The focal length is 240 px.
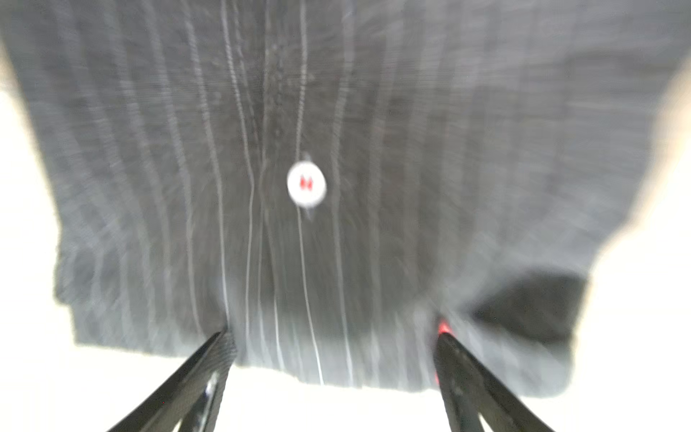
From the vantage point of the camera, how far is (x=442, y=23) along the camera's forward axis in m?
0.08

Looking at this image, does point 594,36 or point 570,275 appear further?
point 570,275

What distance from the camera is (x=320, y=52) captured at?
83mm

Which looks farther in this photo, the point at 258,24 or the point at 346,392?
the point at 346,392

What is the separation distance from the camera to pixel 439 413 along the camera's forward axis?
0.14 m

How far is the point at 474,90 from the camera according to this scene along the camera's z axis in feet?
0.27

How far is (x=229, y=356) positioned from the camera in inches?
3.65

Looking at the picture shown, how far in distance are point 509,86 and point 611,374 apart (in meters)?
0.15

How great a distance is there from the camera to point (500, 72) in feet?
0.27

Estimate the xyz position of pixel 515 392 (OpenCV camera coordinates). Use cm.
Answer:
(9.3, 8.8, 12.3)

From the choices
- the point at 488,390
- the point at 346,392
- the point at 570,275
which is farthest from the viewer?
the point at 346,392

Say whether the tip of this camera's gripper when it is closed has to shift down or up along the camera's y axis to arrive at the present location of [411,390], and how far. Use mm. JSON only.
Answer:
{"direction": "down", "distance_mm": 45}

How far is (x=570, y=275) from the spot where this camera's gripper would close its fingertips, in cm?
11.2

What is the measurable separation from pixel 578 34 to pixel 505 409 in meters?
0.10

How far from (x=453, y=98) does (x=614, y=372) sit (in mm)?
162

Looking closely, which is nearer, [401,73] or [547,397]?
[401,73]

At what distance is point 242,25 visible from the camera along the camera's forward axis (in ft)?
0.27

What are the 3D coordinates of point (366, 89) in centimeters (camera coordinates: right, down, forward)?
(1.2, -4.0, 8.6)

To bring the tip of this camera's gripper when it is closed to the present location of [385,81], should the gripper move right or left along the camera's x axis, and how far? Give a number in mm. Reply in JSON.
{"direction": "right", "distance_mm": 20}

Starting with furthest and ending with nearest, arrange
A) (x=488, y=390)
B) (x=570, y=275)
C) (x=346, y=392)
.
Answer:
1. (x=346, y=392)
2. (x=570, y=275)
3. (x=488, y=390)

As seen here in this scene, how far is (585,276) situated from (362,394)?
0.12 meters

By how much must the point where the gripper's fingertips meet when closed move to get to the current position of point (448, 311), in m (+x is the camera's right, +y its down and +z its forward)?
(0.060, -0.002, 0.028)

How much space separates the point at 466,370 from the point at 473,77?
0.09 m

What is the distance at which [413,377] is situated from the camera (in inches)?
5.27

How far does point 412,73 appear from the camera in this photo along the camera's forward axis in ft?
0.27

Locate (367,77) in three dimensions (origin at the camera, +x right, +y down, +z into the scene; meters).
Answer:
(0.013, -0.043, 0.085)

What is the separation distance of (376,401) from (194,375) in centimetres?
11.5
